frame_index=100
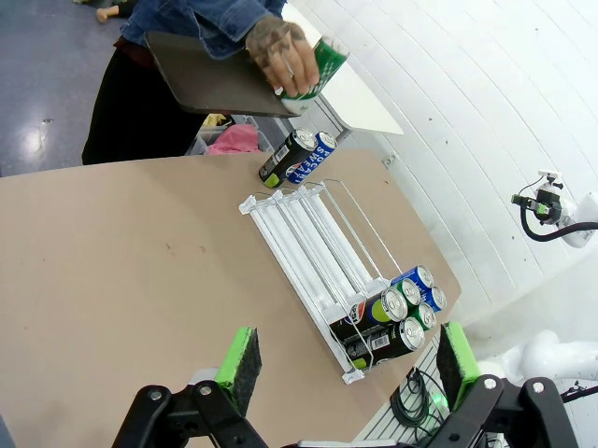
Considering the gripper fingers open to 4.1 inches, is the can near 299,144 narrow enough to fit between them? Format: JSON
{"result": true}

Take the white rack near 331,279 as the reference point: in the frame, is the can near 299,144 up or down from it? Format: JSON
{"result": "up"}

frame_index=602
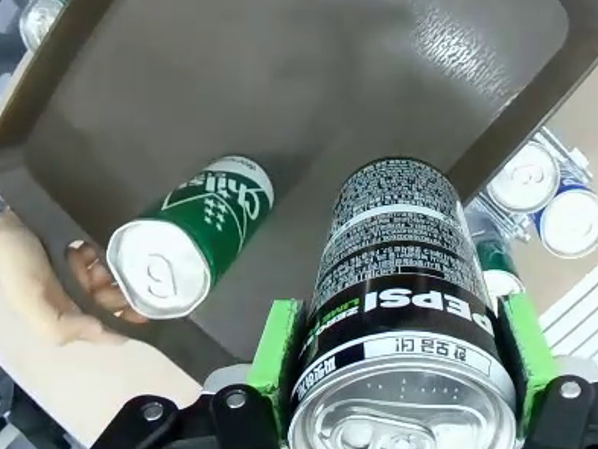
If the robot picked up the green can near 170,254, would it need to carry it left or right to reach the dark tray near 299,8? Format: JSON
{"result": "right"}

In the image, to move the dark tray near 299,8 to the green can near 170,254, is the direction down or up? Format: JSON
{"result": "down"}

